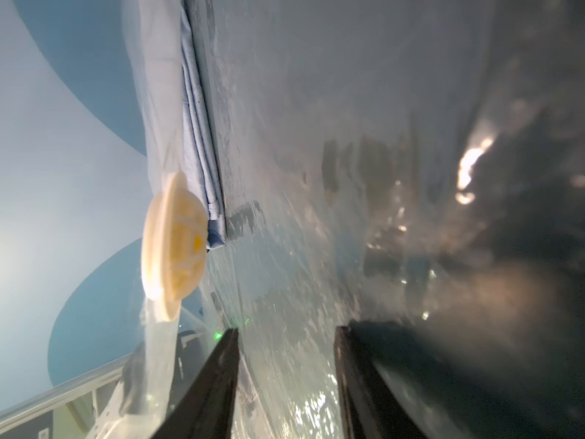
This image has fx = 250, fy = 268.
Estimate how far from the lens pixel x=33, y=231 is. About 0.50m from the camera.
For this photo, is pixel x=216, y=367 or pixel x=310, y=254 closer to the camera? Closer: pixel x=216, y=367
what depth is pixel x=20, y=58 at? Maybe 0.40m.
